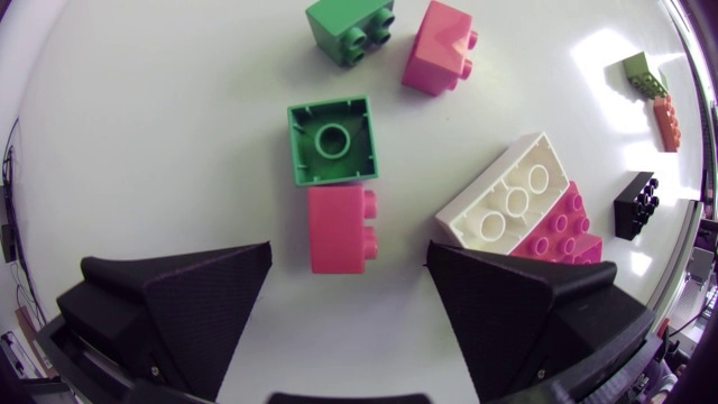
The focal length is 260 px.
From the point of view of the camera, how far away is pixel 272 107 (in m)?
0.116

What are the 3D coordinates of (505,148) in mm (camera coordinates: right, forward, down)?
(80, 111, -17)

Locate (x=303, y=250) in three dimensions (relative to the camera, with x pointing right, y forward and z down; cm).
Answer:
(-2.1, 11.8, 3.3)

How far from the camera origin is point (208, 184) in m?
0.119

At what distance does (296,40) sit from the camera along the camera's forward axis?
113mm

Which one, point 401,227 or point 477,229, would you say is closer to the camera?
point 477,229

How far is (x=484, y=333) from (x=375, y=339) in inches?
2.93

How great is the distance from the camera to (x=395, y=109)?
0.113 m

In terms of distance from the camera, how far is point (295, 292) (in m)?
0.120

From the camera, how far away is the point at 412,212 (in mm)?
115

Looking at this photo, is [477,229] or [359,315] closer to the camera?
[477,229]

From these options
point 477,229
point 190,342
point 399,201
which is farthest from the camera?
point 399,201

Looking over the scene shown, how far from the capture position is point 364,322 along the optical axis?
119mm

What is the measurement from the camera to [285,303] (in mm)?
121

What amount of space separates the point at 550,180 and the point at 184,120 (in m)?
0.189

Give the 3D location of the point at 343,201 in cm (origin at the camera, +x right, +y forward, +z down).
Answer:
(-0.1, 8.6, 0.6)

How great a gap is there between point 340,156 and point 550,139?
11.9 centimetres

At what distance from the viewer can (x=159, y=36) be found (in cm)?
11.7

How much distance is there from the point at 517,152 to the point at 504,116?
2.5 cm

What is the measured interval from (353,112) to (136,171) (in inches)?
5.57

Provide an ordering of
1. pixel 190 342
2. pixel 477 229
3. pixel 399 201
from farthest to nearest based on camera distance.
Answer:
pixel 399 201, pixel 477 229, pixel 190 342

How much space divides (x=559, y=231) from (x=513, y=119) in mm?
62

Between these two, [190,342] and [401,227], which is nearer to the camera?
[190,342]
